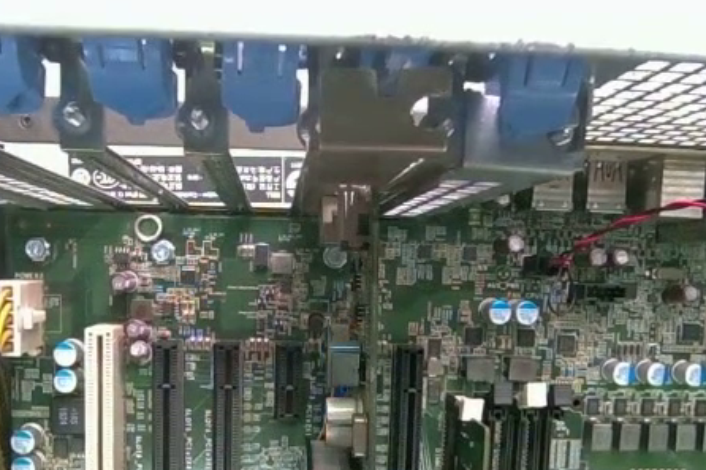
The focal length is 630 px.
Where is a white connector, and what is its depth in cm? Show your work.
Position in the image: (21, 320)
Opposite edges: (12, 280), (12, 355)
Size in pixels = 355 - 280 = 75 px
Physical size: about 2.3 cm
Distance from the camera = focal length * physical size / size in pixels = 630 * 2.3 / 75 = 19.3 cm
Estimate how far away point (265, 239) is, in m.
0.212
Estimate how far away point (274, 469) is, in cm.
21.8
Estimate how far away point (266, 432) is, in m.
0.217
